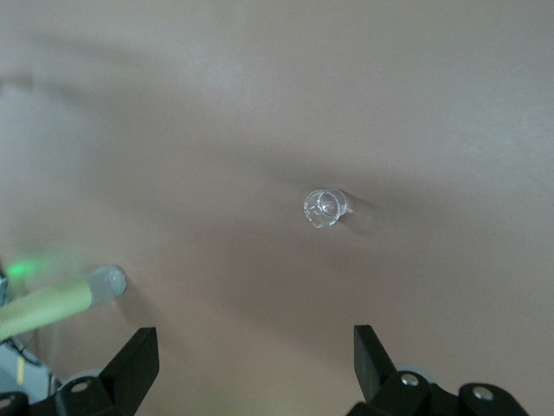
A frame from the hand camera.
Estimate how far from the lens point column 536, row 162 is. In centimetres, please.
Around 38.3 centimetres.
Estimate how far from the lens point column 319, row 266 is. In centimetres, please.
Around 52.3 centimetres.
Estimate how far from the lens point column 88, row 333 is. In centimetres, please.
Around 83.1 centimetres.
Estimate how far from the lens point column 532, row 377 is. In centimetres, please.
Around 41.3 centimetres.
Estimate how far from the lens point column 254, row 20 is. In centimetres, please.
Around 51.6 centimetres.
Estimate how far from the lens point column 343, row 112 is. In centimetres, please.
Around 47.5 centimetres.
